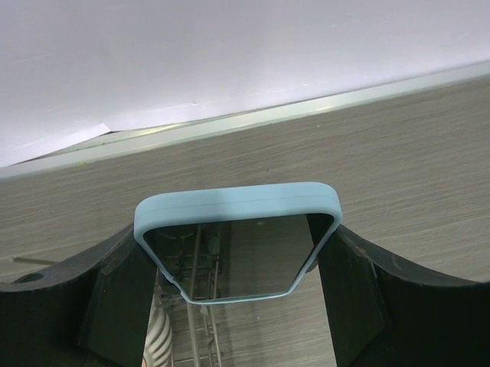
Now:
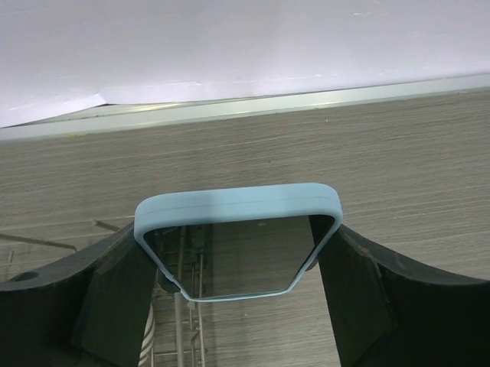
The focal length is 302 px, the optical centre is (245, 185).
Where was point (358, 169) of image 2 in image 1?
[353, 169]
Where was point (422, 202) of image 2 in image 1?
[417, 195]
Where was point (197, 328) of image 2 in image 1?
[212, 332]
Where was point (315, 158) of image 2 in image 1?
[311, 163]
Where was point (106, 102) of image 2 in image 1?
[111, 130]
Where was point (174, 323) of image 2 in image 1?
[189, 330]
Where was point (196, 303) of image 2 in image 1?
[208, 309]
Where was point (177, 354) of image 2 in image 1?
[193, 358]
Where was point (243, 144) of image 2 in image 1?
[241, 156]
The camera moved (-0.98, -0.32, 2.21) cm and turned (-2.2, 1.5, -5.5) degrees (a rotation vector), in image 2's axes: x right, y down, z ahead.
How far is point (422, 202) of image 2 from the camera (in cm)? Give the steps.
In image 1: (417, 195)
Lens distortion: small
Without the rotation = (417, 195) rotated by (2.2, -1.5, 5.5) degrees = (405, 199)
Shift in x = 405 − 422 = -17 px
Pixels from centre = 405 − 245 = 160 px
Depth = (focal length × move right − pixels from centre × move ahead) / shift = (302 × (-0.98) − 160 × 2.21) / (-17) = (-295.96 − 353.6) / (-17) = -649.56 / (-17) = 38.2 cm
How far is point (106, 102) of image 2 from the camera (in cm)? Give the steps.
In image 1: (111, 130)
Lens distortion: small
Without the rotation = (111, 130) rotated by (2.2, -1.5, 5.5) degrees = (107, 104)
Shift in y = 104 − 102 = 2 px, too small to triangulate
Estimated depth ≈ 46.4 cm
